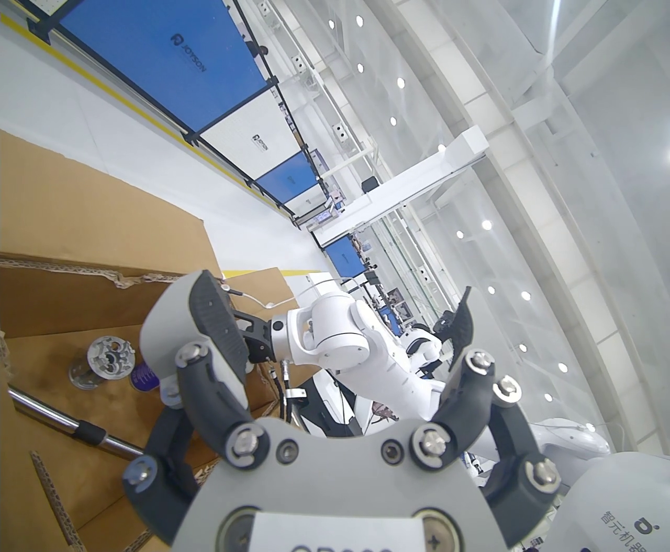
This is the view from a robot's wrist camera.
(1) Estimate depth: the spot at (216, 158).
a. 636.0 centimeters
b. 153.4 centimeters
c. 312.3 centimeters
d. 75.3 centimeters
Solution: c
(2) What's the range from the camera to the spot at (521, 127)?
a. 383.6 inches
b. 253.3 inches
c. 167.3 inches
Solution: b
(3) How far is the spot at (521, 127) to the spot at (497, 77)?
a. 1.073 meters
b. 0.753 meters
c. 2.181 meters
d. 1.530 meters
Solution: d
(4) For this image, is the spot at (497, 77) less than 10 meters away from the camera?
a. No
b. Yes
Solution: b
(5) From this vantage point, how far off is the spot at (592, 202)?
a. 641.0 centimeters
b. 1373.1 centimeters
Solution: a
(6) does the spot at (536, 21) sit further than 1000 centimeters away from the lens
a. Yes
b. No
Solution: b
